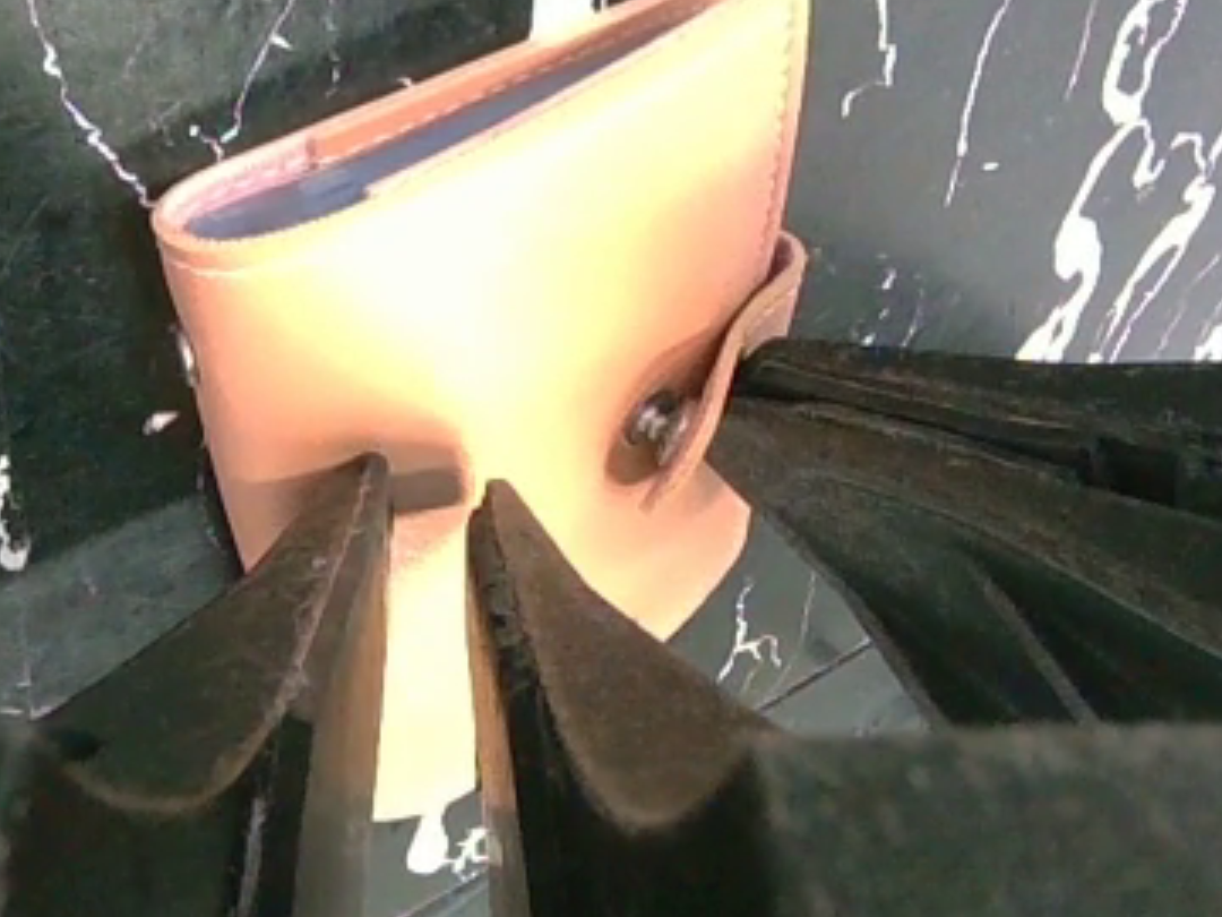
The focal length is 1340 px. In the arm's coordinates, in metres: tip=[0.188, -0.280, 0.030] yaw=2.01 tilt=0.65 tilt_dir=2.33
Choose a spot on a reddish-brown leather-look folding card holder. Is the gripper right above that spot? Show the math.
Reddish-brown leather-look folding card holder: pixel (510, 270)
Where the gripper would land: (420, 497)
Offset right in the image ~ 0.010 m
Offset up in the image ~ 0.028 m
Image right, in the arm's axes = (cos(yaw), sin(yaw)) = (cos(2.01), sin(2.01)) = (-0.425, 0.905)
Image up, in the arm's axes = (-sin(yaw), cos(yaw)) = (-0.905, -0.425)
Move = offset right * image right + offset up * image up = 0.010 * (-0.425, 0.905) + 0.028 * (-0.905, -0.425) = (-0.030, -0.003) m
New position = tip + move = (0.188, -0.280) + (-0.030, -0.003) = (0.158, -0.283) m
Length of the move = sqrt((-0.030)**2 + (-0.003)**2) = 0.030 m
Lined up (within 0.02 m)? 0.030 >= 0.02, so no
